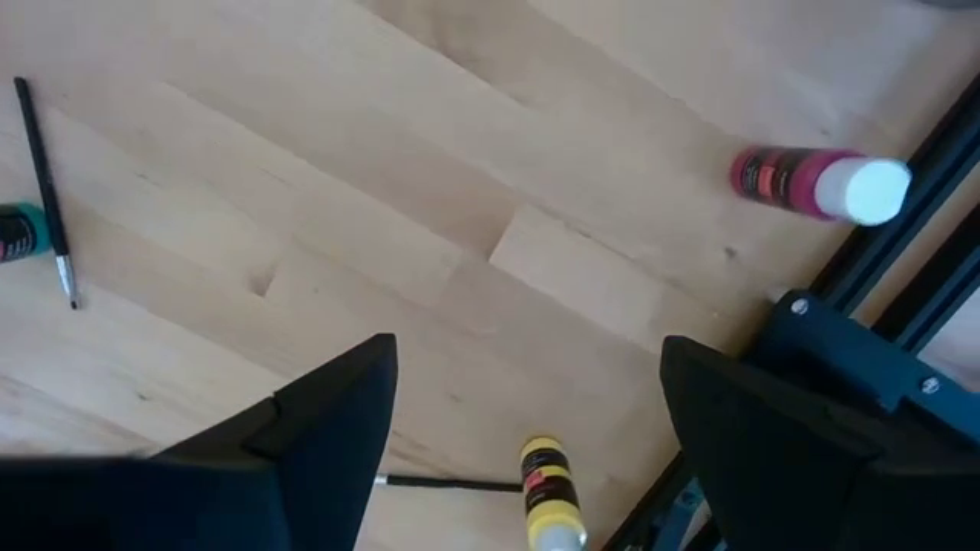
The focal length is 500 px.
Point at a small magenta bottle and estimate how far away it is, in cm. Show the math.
Pixel: (832, 184)
Opposite edges: (815, 217), (824, 148)
Apparent size = sqrt((824 - 815)**2 + (217 - 148)**2) = 70 px
Physical size ~ 3.2 cm
Distance from the camera = focal length * physical size / apparent size = 500 * 3.2 / 70 = 22.9 cm
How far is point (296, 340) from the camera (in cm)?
33.3
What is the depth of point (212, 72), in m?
0.286
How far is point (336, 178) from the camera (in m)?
0.303
